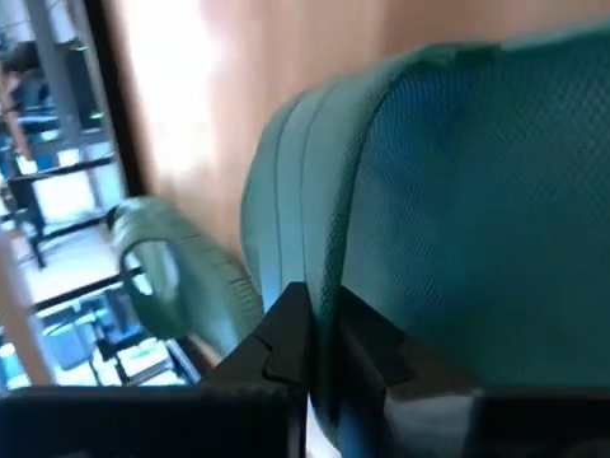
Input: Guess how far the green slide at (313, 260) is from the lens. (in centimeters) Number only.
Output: 10.0
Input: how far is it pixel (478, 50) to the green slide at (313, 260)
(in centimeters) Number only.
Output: 7.0
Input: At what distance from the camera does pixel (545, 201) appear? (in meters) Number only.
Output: 0.110
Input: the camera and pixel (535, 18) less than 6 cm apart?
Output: no
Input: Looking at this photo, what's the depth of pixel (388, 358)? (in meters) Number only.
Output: 0.067
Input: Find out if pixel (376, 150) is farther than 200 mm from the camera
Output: no
